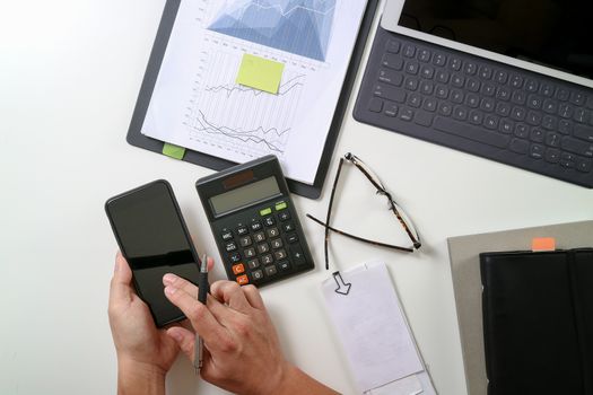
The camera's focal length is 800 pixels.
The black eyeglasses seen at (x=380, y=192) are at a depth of 90.5 cm.
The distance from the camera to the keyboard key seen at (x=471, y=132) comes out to 90.3 cm.
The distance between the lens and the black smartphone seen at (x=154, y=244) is 88.5 cm.
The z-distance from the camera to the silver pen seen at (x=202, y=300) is 83.9 cm.
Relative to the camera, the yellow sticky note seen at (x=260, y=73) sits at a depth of 90.2 cm.
